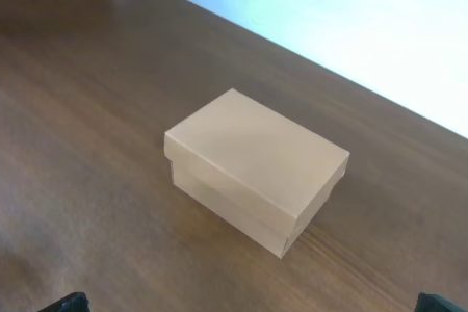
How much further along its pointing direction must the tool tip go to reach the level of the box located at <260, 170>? approx. 11.9 inches
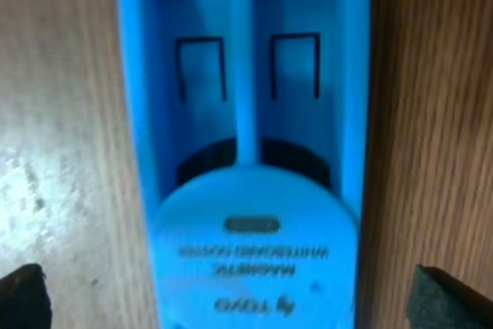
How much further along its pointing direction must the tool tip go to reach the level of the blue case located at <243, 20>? approx. 1.0 inches
